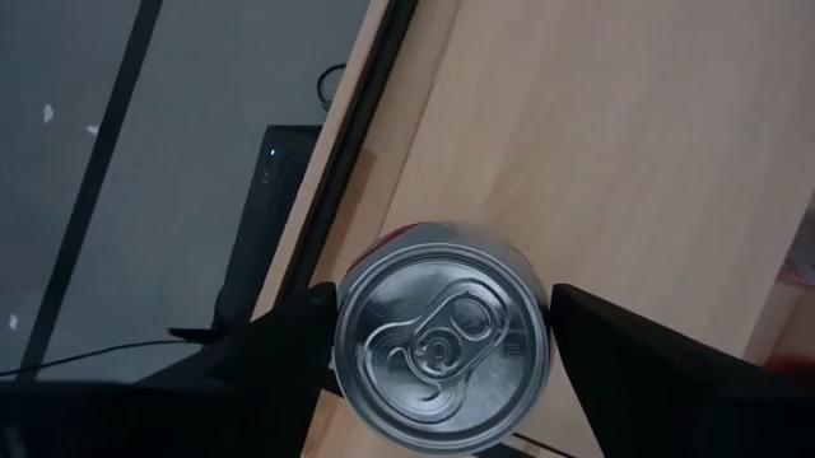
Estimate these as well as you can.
### How much lateral travel brings the tool tip in line with the silver canned beverage? Use centimeters.
0.3 to the left

